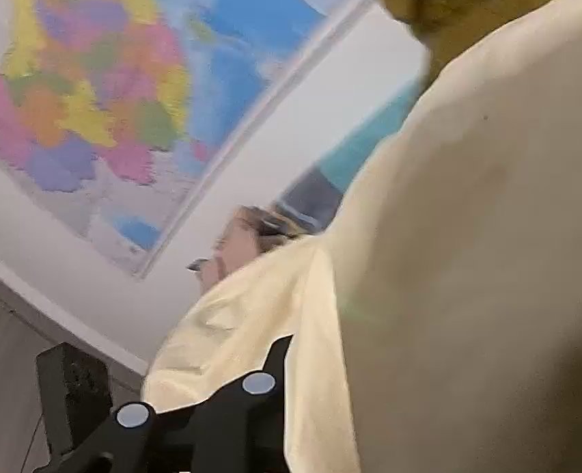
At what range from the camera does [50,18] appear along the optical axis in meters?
0.458

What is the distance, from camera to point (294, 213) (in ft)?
1.862

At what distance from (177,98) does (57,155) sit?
1.130 ft

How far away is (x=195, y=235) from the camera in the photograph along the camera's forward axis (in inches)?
28.40

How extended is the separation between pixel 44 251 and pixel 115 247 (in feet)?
1.243

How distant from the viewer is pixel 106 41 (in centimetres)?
46.5

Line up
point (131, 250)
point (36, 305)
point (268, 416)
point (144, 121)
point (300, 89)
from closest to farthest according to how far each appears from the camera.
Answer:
point (268, 416) < point (300, 89) < point (144, 121) < point (131, 250) < point (36, 305)

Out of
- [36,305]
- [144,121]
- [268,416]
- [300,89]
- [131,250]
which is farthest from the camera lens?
[36,305]

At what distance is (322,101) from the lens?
0.447 m

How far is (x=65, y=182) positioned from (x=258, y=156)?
456 mm

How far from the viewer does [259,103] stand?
47.4 centimetres

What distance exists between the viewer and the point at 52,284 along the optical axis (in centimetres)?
124.2

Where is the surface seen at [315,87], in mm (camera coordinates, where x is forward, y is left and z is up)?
(435, -23, 162)

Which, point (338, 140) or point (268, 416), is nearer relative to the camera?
point (268, 416)

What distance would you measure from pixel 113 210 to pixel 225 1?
491 mm

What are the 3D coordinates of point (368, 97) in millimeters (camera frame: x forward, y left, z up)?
(425, -80, 149)

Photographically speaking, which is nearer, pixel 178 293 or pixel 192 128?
pixel 192 128

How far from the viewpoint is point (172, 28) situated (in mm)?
428

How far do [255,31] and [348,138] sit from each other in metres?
0.164

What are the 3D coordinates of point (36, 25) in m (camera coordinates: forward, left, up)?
(0.472, 0.390, 0.286)

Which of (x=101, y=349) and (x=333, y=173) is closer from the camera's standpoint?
(x=333, y=173)

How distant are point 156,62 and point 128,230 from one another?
40.1cm

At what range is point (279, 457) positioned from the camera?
0.230ft
